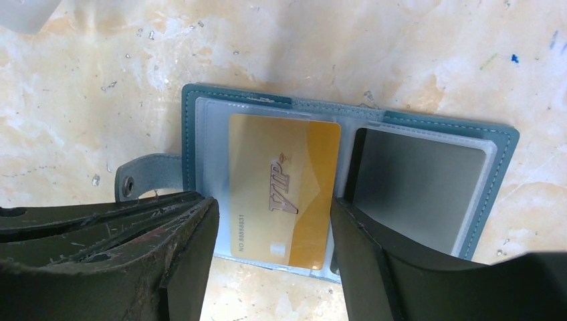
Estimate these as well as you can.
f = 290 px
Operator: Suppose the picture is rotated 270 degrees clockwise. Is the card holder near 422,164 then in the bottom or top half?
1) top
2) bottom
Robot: 1) top
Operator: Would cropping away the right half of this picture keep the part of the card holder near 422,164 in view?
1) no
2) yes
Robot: 1) no
